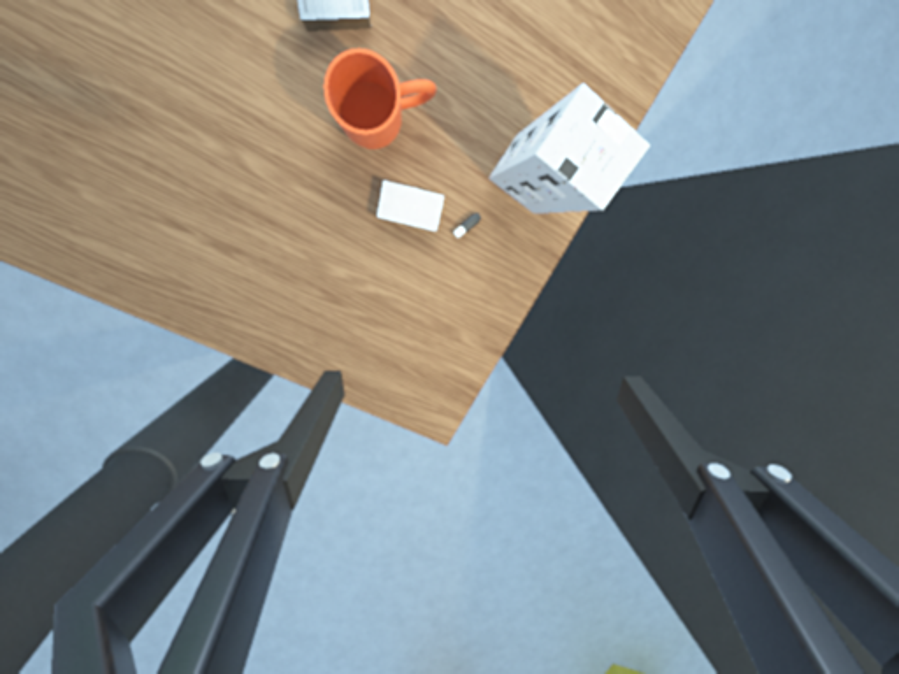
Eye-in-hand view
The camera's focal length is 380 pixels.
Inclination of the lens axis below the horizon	72 degrees
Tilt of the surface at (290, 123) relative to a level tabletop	0 degrees
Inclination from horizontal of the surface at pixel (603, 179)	0 degrees
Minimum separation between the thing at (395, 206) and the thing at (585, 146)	5.8cm
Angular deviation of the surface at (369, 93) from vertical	89 degrees
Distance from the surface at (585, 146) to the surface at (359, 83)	25.9cm
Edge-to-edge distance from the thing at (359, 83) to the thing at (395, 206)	3.5cm
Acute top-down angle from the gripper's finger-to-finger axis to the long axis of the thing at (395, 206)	12 degrees
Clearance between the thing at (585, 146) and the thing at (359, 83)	9.4cm
